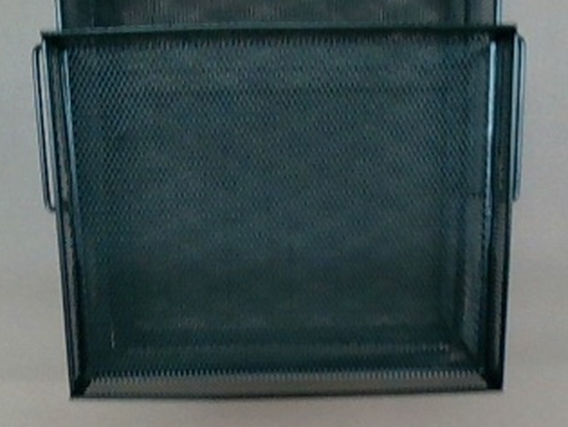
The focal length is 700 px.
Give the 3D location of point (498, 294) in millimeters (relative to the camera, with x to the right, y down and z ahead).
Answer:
(124, 47, 401)

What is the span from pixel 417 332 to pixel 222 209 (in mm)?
177

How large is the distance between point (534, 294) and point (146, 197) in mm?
308

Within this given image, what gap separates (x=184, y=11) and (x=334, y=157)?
0.493 ft

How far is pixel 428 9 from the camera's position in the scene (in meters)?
0.518

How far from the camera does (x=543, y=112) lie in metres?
0.529

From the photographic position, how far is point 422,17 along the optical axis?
51.9 centimetres

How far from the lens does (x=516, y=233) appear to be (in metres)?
0.536

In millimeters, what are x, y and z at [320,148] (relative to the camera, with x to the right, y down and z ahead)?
(27, -47, 525)

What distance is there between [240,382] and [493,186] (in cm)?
18.5

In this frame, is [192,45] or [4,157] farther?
[4,157]

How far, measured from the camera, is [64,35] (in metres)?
0.370

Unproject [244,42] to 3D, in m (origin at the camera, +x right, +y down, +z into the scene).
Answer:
(-0.022, -0.093, 0.392)

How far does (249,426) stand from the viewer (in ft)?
1.787

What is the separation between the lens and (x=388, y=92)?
52.2cm

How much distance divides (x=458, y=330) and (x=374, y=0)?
243mm

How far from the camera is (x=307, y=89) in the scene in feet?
1.712

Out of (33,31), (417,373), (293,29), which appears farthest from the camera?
(33,31)

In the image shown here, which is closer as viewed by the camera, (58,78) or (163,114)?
(58,78)

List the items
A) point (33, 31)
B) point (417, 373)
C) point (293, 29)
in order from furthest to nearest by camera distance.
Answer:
1. point (33, 31)
2. point (417, 373)
3. point (293, 29)

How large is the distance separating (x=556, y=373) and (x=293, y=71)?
1.029 feet

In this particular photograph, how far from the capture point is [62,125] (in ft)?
1.276

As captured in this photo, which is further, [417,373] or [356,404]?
[356,404]
